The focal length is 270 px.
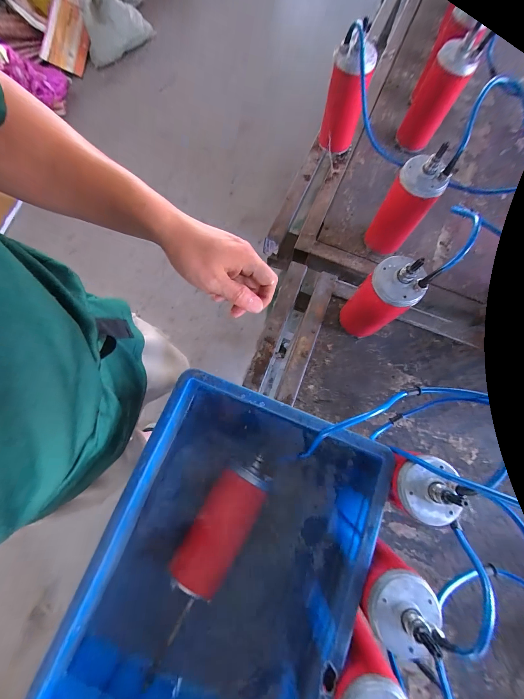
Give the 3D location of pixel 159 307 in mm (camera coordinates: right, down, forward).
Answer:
(-503, -205, 1340)

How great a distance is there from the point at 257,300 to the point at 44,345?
209 mm

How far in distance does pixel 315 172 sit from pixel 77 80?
78.99 inches

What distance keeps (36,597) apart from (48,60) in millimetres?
2728

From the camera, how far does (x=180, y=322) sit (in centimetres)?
136.6

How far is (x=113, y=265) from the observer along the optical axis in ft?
4.439

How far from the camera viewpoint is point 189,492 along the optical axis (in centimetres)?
41.6

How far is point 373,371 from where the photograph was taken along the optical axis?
0.521 m

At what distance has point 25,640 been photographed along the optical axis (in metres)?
0.910

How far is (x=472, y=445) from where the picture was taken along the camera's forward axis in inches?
19.08

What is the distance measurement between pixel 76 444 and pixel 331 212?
24.53 inches

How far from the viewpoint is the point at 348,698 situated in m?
0.270

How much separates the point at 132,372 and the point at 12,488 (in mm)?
207

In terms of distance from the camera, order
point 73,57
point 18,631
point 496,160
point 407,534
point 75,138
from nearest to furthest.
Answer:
1. point 75,138
2. point 407,534
3. point 496,160
4. point 18,631
5. point 73,57

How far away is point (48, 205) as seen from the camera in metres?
0.297

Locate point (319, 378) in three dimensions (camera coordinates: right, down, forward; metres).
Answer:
(0.109, 0.054, 0.514)

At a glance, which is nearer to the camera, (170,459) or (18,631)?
(170,459)

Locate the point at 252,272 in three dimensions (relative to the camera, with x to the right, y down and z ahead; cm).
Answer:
(-1.1, -8.8, 31.4)

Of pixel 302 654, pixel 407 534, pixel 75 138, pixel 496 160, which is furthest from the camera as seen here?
pixel 496 160

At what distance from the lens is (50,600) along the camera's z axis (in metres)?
0.978

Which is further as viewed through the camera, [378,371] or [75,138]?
[378,371]

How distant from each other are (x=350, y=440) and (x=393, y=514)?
0.229 metres

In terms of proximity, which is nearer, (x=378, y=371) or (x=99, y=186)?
(x=99, y=186)
